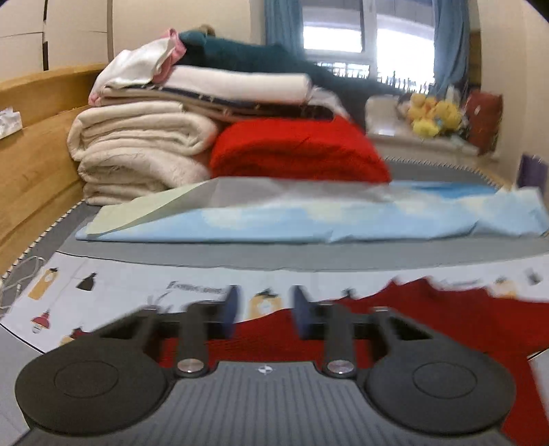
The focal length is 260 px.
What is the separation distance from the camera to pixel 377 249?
605mm

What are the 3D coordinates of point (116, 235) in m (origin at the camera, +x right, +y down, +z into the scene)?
(-0.450, 0.016, 0.662)

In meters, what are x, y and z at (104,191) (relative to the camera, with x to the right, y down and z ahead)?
(-0.616, -0.147, 0.814)

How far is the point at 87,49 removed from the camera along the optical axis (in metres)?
0.836

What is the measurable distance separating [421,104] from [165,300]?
157.5 centimetres

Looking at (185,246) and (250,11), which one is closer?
(185,246)

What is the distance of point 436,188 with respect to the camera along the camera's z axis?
85.9 centimetres

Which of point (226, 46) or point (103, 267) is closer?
point (103, 267)

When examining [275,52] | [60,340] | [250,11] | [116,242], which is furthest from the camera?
[250,11]

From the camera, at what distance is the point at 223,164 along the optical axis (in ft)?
2.385

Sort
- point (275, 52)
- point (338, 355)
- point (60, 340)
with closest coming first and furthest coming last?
point (338, 355), point (60, 340), point (275, 52)

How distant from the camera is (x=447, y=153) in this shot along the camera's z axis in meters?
1.117

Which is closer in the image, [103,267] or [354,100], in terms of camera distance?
[103,267]

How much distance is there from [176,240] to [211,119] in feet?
1.370

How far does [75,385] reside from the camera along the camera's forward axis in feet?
0.135

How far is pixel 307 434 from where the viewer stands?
38 mm

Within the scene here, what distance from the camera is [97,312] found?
0.447 metres

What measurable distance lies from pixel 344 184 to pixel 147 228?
1.979 ft

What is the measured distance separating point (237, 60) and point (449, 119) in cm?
117.6

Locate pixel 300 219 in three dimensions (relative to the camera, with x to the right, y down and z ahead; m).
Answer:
(0.090, -0.029, 0.703)

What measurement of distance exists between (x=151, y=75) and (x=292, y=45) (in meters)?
1.188

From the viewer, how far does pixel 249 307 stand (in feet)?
1.557

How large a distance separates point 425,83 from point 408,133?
92.8 centimetres
